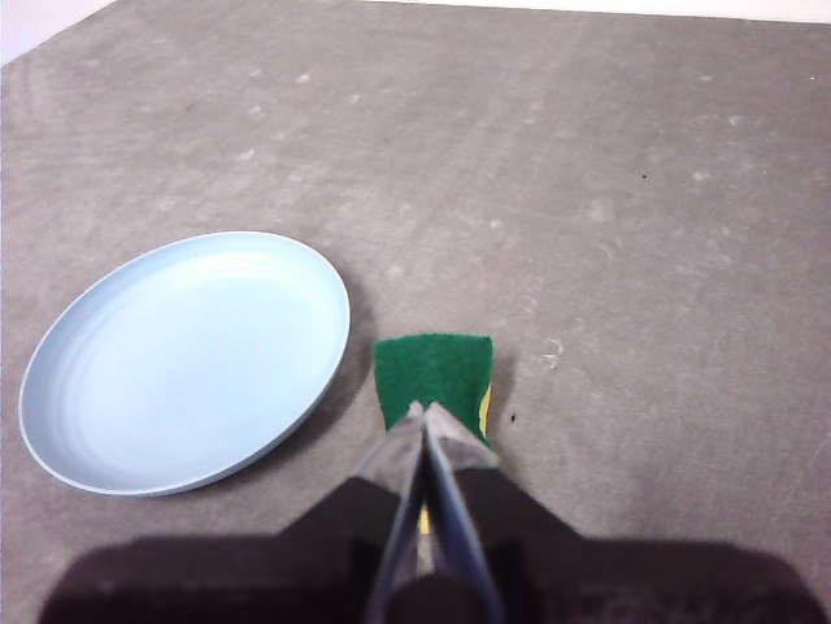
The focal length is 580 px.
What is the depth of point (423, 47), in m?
0.64
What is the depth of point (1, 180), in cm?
55.6
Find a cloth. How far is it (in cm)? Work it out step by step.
Pixel: (435, 375)
Edge pixels: (375, 381), (488, 390)
Size in the image = √((488 − 375)² + (390 − 381)²) = 113 px
Physical size ≈ 6.1 cm
Distance = focal length × physical size / size in the image = 580 × 6.1 / 113 = 31.3 cm
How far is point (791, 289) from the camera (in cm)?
36.0
